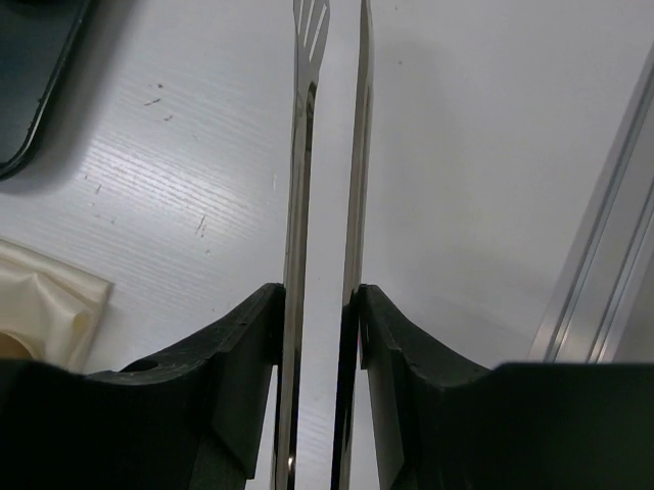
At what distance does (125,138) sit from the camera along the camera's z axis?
0.840ft

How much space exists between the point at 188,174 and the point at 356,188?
108mm

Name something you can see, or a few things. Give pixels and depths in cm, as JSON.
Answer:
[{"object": "metal rail", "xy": [603, 235], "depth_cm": 26.6}]

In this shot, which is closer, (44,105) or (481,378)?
(481,378)

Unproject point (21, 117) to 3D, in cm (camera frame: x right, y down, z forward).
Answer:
(-20.1, -8.0, 25.4)

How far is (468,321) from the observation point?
0.863 feet

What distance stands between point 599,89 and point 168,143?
0.942ft

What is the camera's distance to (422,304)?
0.262 meters

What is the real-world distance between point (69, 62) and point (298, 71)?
0.139 m

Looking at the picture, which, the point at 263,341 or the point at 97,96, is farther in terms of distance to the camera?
the point at 97,96

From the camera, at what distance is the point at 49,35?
0.836 ft

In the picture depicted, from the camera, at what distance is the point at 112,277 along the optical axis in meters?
0.256

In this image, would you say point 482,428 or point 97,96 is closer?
point 482,428

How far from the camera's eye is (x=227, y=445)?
3.33 inches

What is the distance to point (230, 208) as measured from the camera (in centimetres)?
25.8

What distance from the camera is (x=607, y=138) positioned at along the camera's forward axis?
0.266m

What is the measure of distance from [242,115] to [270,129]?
2.0 cm

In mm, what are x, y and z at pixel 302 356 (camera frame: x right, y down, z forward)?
(-22, 74, 260)
